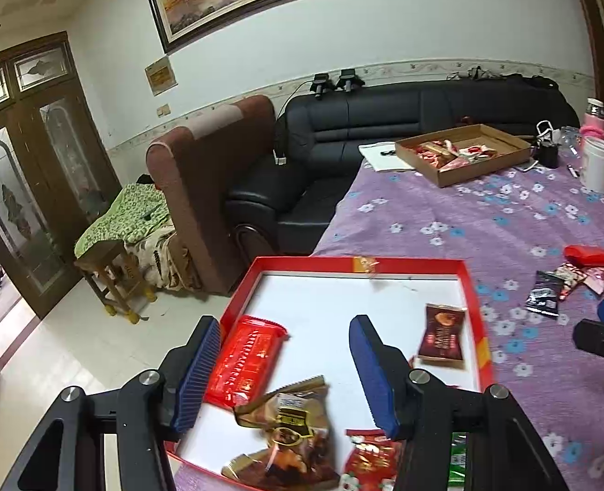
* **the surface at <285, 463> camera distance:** 6 inches.
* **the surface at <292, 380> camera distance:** 10 inches.
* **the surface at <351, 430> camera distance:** 7 inches.
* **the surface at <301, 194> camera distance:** 58 inches.
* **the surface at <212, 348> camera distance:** 4 inches.
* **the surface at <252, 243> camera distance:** 58 inches.
